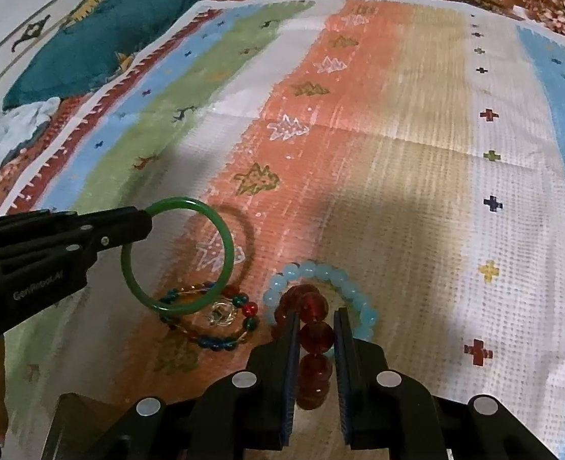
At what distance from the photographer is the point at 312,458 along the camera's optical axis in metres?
0.144

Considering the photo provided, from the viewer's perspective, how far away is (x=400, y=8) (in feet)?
1.381

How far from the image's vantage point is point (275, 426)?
6.1 cm

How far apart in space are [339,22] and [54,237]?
487mm

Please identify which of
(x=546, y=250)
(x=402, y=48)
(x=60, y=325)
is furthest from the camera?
(x=402, y=48)

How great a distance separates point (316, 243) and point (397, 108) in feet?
0.560

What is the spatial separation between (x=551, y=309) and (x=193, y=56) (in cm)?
56.9

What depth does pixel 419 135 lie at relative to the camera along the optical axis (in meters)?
0.253

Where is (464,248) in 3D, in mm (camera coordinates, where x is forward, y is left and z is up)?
(190, -125, -12)

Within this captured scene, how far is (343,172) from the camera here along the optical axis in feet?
0.810

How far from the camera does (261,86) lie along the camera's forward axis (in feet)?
1.128

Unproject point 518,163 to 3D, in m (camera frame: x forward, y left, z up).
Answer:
(0.214, -0.205, 0.063)

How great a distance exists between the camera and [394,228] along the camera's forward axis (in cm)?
21.0

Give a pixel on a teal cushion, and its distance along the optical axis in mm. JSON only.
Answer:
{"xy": [119, 16], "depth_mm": 530}

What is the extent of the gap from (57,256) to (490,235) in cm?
25.8

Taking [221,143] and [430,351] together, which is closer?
[430,351]

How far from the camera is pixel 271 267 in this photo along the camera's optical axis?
0.216 m

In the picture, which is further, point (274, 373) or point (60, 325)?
point (60, 325)
